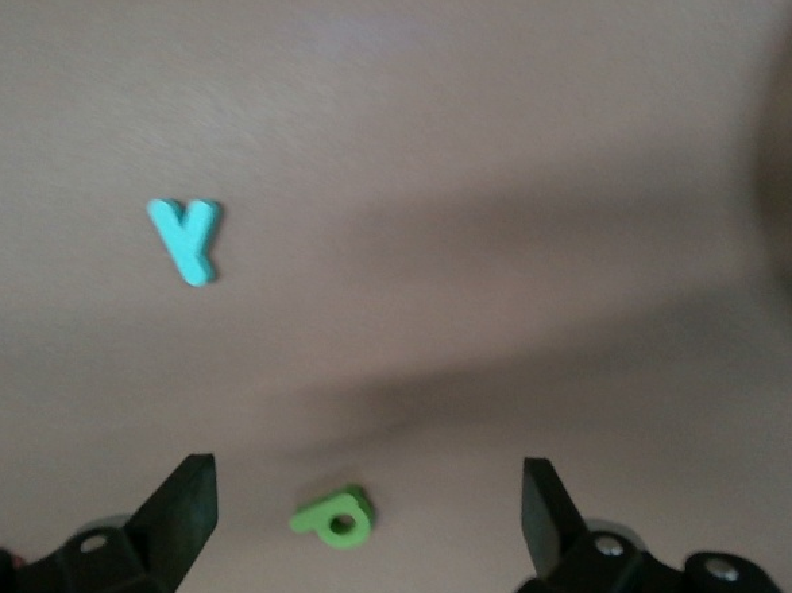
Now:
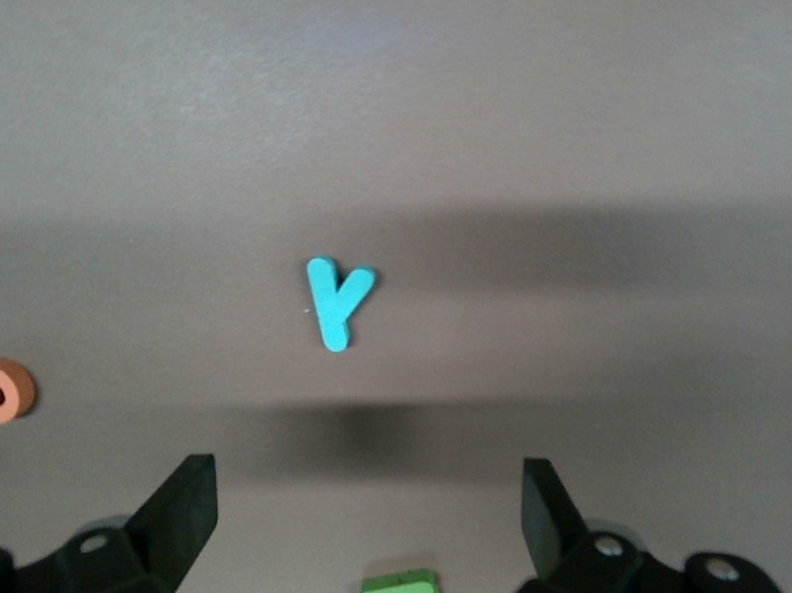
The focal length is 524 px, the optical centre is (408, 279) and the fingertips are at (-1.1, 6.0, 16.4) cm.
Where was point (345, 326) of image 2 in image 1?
[201, 260]
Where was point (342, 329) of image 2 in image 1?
[197, 263]
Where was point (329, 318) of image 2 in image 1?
[181, 253]
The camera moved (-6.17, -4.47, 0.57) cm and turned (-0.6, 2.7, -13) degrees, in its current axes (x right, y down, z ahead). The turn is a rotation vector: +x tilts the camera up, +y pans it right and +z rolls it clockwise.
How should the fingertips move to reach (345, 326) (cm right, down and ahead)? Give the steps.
Same point in image 1: (201, 260)
Lens distortion: small
Corrected for the turn = (201, 260) rotated by (0.6, -2.7, 13) degrees = (182, 204)
Shift in x = 182 - 345 = -163 px
Pixels from centre = 182 - 408 = -226 px
Depth = (focal length * move right - pixels from centre * move ahead) / shift = (524 * (-6.17) - (-226) * 0.57) / (-163) = (-3233.08 - (-128.82)) / (-163) = -3104.26 / (-163) = 19.0 cm
Right of the camera = (x - centre x) * depth / focal length = (345 - 408) * 19.0 / 524 = -2.3 cm
Down from the camera = (y - centre y) * depth / focal length = (326 - 279) * 19.0 / 524 = 1.7 cm
Offset = (right, down, depth) - fingertips = (-2.3, 1.7, 19.0) - (-1.1, 6.0, 16.4) = (-1.2, -4.3, 2.6) cm
If I closed now, would that point be between the fingertips? no
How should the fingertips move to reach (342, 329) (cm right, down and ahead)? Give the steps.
Same point in image 1: (197, 263)
Lens distortion: small
Corrected for the turn = (197, 263) rotated by (0.6, -2.7, 13) degrees = (178, 206)
Shift in x = 178 - 342 = -164 px
Pixels from centre = 178 - 408 = -230 px
Depth = (focal length * move right - pixels from centre * move ahead) / shift = (524 * (-6.17) - (-230) * 0.57) / (-164) = (-3233.08 - (-131.1)) / (-164) = -3101.98 / (-164) = 18.9 cm
Right of the camera = (x - centre x) * depth / focal length = (342 - 408) * 18.9 / 524 = -2.4 cm
Down from the camera = (y - centre y) * depth / focal length = (329 - 279) * 18.9 / 524 = 1.8 cm
Offset = (right, down, depth) - fingertips = (-2.4, 1.8, 18.9) - (-1.1, 6.0, 16.4) = (-1.3, -4.2, 2.5) cm
If I closed now, would that point be between the fingertips? no
